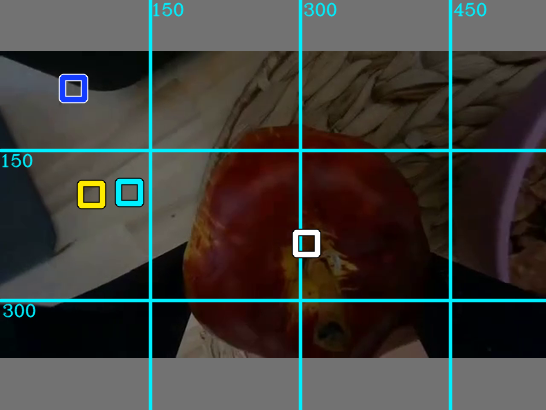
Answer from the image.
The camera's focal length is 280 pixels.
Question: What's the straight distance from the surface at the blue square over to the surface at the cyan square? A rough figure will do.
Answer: 68 millimetres

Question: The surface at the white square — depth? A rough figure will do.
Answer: 68 millimetres

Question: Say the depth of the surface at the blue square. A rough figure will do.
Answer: 162 millimetres

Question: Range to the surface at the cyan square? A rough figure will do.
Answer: 170 millimetres

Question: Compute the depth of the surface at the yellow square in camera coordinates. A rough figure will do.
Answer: 172 millimetres

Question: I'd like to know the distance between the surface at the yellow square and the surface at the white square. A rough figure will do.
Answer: 162 millimetres

